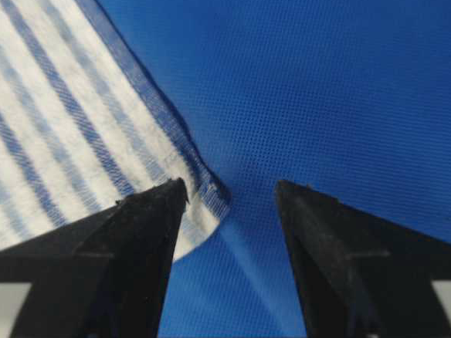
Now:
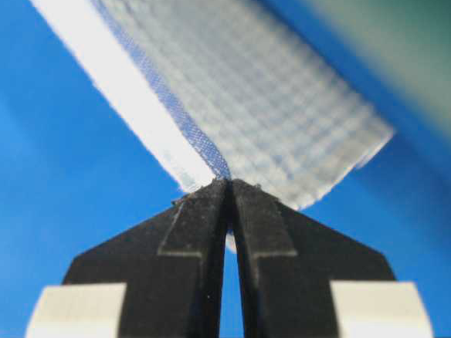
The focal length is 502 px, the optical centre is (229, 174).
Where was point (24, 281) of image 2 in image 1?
out of view
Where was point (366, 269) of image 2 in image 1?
on the gripper
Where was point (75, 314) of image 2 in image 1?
on the gripper
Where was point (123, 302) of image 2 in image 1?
on the gripper
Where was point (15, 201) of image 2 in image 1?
out of view
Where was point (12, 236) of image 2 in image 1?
out of view
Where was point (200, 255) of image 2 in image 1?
on the gripper
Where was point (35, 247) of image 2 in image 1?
out of view
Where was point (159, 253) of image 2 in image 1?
on the gripper
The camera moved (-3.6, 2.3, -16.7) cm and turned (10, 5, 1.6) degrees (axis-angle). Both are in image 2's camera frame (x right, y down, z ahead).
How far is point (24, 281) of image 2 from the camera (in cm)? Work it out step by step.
Match in image 1: out of view, so can't triangulate
Estimated depth ≈ 33.2 cm
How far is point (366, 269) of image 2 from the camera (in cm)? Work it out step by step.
Match in image 1: it moves with the camera, so can't triangulate
Estimated depth ≈ 8.3 cm
